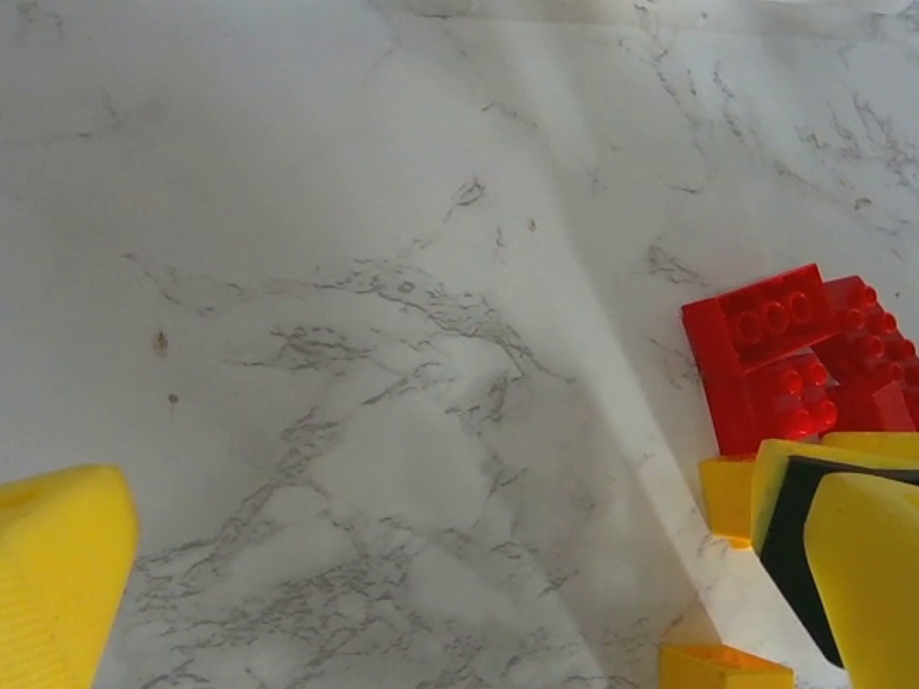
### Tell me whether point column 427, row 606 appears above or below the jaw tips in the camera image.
Below

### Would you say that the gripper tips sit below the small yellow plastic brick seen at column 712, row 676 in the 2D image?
No

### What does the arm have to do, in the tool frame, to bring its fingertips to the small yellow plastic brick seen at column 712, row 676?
80 mm to the right, 146 mm down, 63 mm forward

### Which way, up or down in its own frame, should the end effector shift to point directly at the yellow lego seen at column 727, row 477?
Down

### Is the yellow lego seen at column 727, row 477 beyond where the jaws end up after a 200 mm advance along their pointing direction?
No

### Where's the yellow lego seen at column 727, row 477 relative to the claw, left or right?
Right

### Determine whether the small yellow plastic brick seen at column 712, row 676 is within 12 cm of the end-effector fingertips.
No

